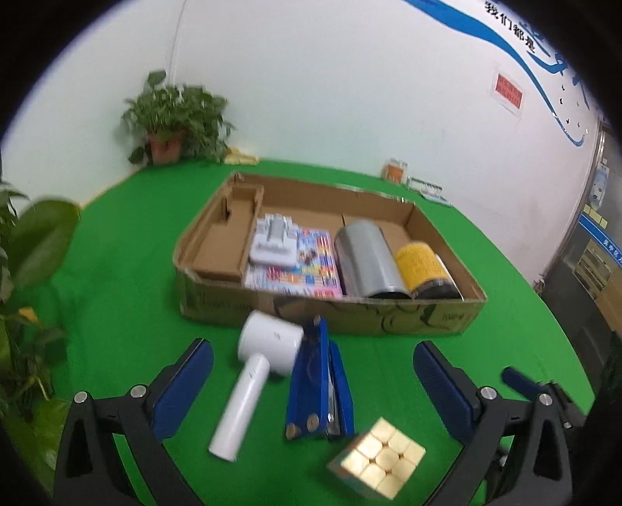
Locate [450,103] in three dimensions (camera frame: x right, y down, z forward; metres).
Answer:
(0.633, -0.754, 0.766)

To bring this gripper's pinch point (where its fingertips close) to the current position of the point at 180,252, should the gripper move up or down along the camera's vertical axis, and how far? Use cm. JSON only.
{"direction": "up", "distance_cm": 5.4}

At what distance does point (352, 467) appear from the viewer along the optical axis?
0.131 meters

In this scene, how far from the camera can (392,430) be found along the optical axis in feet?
0.527

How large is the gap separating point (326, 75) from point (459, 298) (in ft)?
3.022

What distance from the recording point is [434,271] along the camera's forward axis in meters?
0.297

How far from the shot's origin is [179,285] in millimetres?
246

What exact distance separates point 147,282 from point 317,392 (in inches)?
11.55

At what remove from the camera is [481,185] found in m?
1.028

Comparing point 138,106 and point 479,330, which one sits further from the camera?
point 138,106

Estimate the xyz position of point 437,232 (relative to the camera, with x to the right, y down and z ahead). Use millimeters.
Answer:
(259, -75, 446)

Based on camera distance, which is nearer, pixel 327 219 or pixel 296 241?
pixel 296 241

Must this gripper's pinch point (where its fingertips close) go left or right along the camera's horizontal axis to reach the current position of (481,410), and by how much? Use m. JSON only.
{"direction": "right", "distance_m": 0.059}

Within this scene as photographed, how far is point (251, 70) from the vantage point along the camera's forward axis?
0.678 metres

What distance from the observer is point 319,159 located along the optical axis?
953mm

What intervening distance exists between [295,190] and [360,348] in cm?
37.3

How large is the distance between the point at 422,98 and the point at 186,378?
46.05 inches

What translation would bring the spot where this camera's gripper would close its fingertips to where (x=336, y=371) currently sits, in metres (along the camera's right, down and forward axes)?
(0.026, 0.073, 0.105)

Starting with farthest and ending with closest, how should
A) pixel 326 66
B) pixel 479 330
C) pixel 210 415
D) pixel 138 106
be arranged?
pixel 326 66
pixel 138 106
pixel 479 330
pixel 210 415

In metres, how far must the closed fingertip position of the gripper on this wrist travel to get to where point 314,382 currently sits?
0.102

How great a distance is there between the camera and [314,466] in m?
0.169

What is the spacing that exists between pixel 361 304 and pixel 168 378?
0.217 m

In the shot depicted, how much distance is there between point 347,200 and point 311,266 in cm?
26.8

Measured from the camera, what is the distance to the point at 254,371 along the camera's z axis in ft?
0.669

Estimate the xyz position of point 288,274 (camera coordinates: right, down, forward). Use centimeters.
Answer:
(-3.0, 0.7, 31.4)

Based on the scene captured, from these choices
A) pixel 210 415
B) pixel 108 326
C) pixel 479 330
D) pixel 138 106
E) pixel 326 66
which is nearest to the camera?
pixel 210 415

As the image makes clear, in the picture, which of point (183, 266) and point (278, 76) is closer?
point (183, 266)
